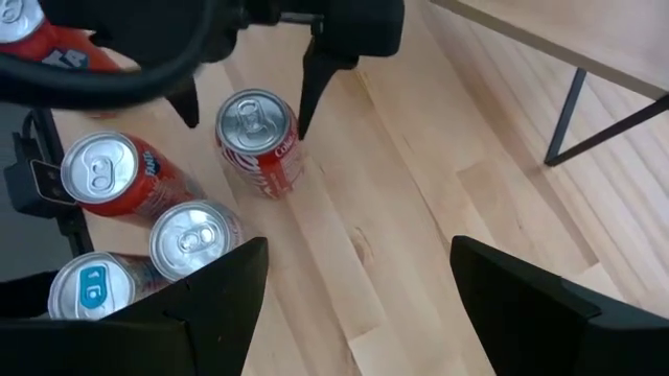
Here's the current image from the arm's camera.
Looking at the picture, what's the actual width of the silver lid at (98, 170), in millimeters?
53 millimetres.
